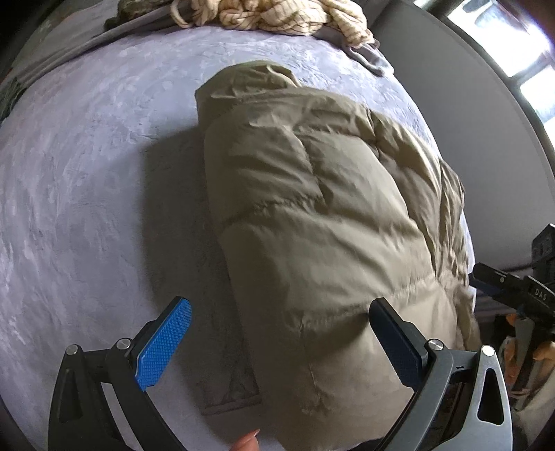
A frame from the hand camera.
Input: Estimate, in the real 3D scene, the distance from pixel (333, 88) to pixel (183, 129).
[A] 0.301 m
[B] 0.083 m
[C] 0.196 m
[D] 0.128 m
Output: A
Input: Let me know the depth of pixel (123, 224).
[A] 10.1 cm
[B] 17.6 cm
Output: B
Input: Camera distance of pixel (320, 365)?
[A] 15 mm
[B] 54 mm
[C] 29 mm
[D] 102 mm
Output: D
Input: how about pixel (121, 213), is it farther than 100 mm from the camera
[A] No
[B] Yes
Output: B
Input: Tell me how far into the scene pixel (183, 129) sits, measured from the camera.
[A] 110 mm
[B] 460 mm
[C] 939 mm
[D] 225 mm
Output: D
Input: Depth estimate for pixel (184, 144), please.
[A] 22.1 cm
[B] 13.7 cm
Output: A
